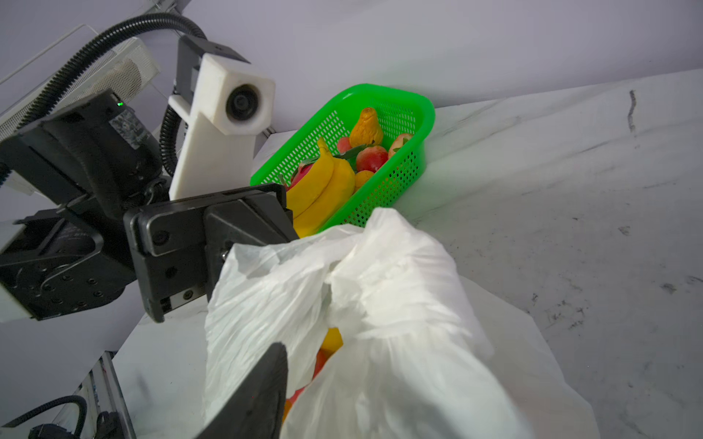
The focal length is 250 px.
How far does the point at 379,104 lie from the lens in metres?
0.445

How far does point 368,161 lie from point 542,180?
24.0 centimetres

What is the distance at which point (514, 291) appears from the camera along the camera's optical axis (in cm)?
26.2

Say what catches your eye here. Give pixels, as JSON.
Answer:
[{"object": "bag", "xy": [330, 342]}, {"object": "green basket", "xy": [418, 152]}]

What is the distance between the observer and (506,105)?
15.80 inches

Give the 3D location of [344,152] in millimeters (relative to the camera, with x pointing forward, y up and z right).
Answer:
(467, 107, -5)

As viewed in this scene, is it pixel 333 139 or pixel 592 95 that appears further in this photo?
pixel 333 139

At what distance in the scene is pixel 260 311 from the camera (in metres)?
0.107

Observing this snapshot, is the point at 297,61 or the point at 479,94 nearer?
the point at 479,94

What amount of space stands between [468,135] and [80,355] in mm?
961

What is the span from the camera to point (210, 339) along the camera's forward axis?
123mm

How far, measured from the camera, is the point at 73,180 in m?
0.160

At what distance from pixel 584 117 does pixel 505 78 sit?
132 mm

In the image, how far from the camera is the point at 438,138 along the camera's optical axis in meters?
0.436

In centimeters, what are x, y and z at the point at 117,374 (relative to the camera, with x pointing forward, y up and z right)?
(53.2, -32.9, -49.5)

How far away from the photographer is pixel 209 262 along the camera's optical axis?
0.146m

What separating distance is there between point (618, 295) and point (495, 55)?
0.345 m

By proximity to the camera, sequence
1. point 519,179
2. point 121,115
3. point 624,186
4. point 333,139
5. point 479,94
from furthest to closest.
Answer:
point 333,139
point 479,94
point 519,179
point 624,186
point 121,115
